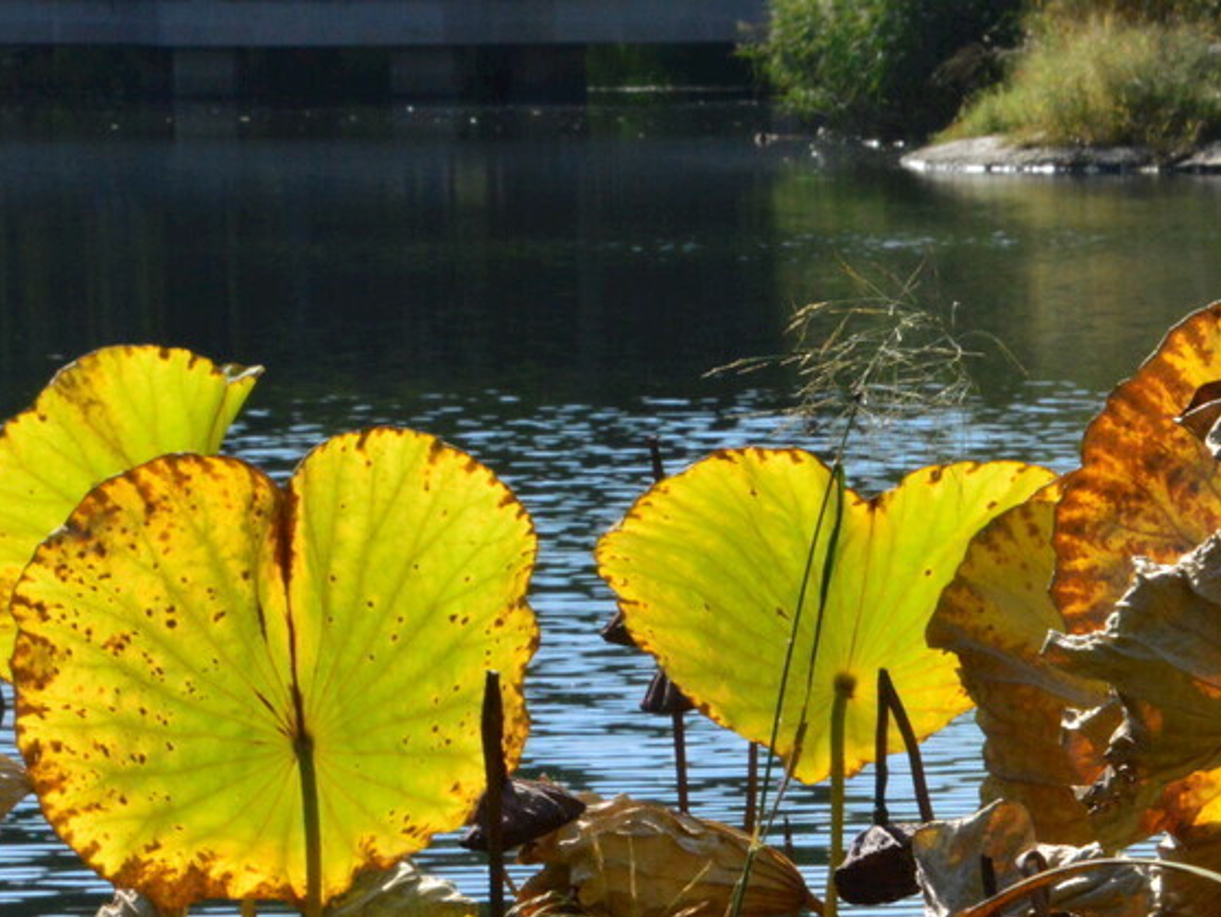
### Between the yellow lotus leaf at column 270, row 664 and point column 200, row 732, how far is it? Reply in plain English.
I get 0.07 m.

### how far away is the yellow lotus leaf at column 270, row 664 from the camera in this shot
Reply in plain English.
It's 3.37 m away.

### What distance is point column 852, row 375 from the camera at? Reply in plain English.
3.55 m.

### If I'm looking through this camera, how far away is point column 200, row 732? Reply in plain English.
3.36 m, roughly.

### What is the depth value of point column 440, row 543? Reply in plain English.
Roughly 3.37 m.

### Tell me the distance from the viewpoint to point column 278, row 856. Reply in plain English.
I'd say 3.40 m.

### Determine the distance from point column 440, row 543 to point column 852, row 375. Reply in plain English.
Straight line: 0.38 m.

